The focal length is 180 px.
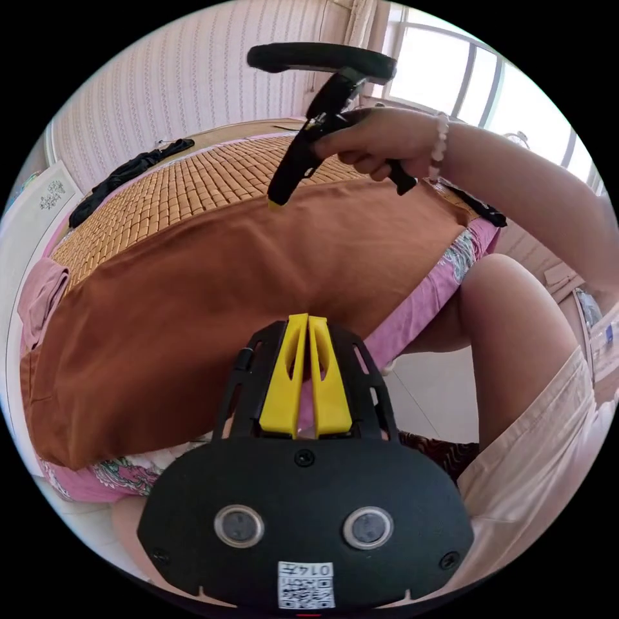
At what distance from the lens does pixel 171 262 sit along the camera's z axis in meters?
0.212

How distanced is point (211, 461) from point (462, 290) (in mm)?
480

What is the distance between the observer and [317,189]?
324mm

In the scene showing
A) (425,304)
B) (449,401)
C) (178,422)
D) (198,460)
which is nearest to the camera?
(198,460)

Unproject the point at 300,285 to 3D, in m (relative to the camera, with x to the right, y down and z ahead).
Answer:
(-0.014, -0.036, 0.217)

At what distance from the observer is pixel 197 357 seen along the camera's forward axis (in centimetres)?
16.1

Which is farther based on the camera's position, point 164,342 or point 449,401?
point 449,401

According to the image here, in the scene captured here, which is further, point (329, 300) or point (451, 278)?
point (451, 278)

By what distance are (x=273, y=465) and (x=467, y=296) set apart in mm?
454

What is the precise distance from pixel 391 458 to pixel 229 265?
0.819ft

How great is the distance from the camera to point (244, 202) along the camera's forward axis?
28.2 centimetres

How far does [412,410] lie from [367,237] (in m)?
0.801

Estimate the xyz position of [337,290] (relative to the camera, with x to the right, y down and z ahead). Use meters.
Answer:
(0.031, -0.030, 0.214)

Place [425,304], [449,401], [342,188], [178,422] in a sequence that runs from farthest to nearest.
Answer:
[449,401] → [342,188] → [425,304] → [178,422]

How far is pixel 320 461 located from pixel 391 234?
1.066ft

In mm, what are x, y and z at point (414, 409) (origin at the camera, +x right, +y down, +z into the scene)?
(480, 438, 694)

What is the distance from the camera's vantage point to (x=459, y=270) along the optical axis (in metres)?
0.320

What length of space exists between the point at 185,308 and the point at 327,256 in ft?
0.637

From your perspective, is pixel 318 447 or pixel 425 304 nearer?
pixel 318 447

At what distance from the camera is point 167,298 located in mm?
189

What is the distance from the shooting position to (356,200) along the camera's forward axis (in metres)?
0.327

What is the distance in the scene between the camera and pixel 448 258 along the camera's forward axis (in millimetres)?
308

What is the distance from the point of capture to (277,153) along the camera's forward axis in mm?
502
